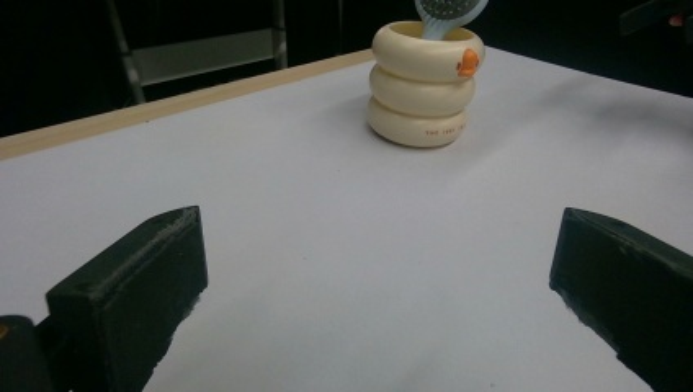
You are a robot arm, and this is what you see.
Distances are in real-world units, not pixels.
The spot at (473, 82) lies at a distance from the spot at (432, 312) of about 9 inches.
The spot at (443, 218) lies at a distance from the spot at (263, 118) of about 9 inches.
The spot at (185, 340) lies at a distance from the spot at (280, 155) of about 7 inches.
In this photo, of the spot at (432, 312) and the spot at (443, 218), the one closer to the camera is the spot at (432, 312).
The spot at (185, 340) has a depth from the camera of 7 inches.
